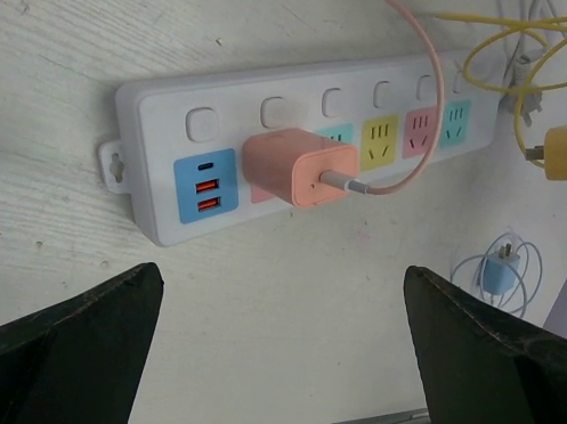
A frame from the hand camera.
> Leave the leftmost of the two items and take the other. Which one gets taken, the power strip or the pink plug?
The pink plug
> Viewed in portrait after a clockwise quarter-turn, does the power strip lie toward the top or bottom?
Top
